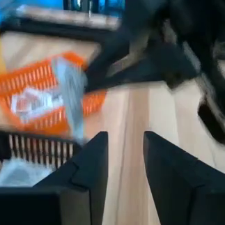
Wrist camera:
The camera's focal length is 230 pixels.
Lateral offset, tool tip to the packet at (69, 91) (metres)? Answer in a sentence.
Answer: The TCP must translate sideways to align with the packet at (69, 91), by 0.036 m to the left.
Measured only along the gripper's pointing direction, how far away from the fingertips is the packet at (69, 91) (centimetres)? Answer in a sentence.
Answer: The along-axis distance from the fingertips to the packet at (69, 91) works out to 5.5 cm.
